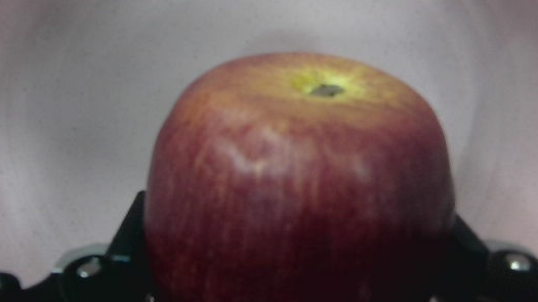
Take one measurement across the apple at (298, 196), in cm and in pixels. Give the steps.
Real size ~ 7.6 cm
Edges: (146, 196), (453, 196)
Size in pixels = 453 - 146 = 307 px
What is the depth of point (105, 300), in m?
0.098
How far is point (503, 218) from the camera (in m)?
0.164
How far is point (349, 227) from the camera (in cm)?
9.5
